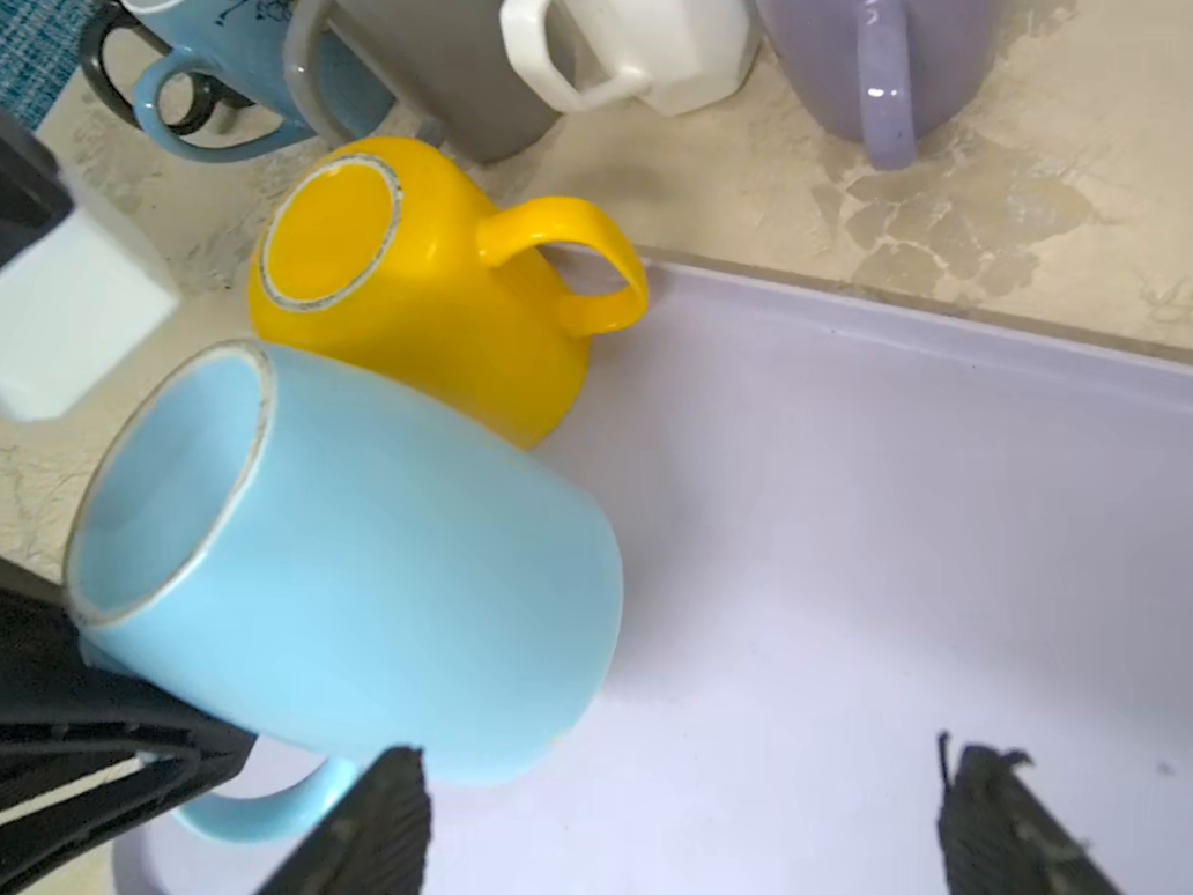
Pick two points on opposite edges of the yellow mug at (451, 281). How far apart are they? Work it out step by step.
Physical span ≈ 10.8 cm
Endpoints: (277, 209), (587, 338)
Span in the image = √((587 − 277)² + (338 − 209)²) = 336 px
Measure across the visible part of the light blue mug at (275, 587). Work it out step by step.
Physical span ≈ 11.7 cm
Endpoints: (96, 473), (541, 757)
Span in the image = √((541 − 96)² + (757 − 473)²) = 528 px
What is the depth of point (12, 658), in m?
0.142
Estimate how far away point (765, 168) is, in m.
0.317
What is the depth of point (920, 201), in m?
0.288
